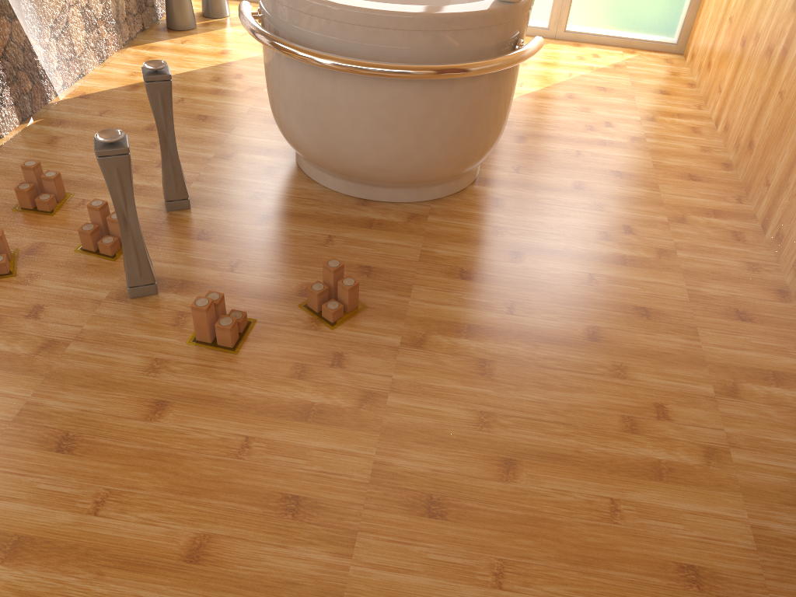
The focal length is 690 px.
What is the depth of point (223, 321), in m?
1.744
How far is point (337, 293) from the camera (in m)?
1.853
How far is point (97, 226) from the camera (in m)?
2.006
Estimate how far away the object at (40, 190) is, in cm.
222.0
